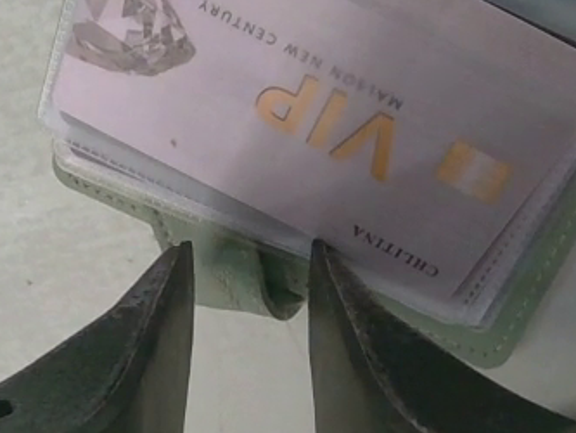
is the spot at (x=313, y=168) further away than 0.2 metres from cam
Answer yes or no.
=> no
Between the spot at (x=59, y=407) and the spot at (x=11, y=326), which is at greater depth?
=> spot at (x=11, y=326)
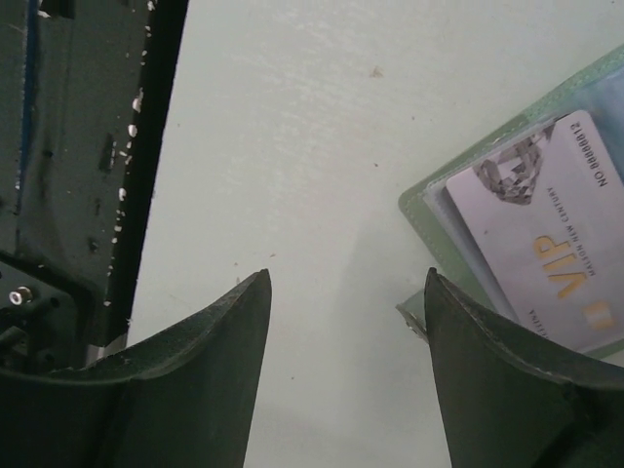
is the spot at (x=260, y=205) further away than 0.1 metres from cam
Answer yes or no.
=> yes
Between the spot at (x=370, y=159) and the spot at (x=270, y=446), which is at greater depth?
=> spot at (x=270, y=446)
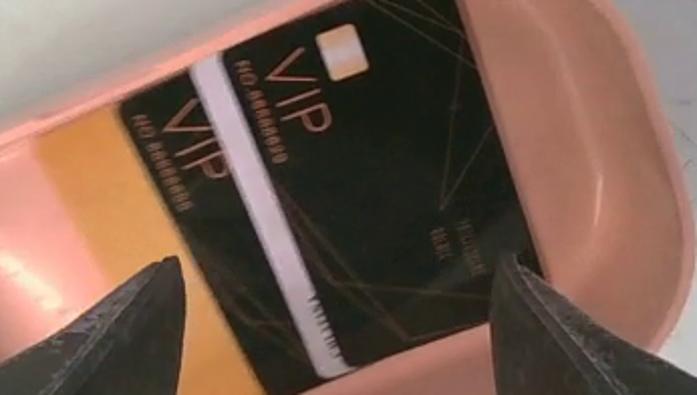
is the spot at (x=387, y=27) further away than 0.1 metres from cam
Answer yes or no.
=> yes
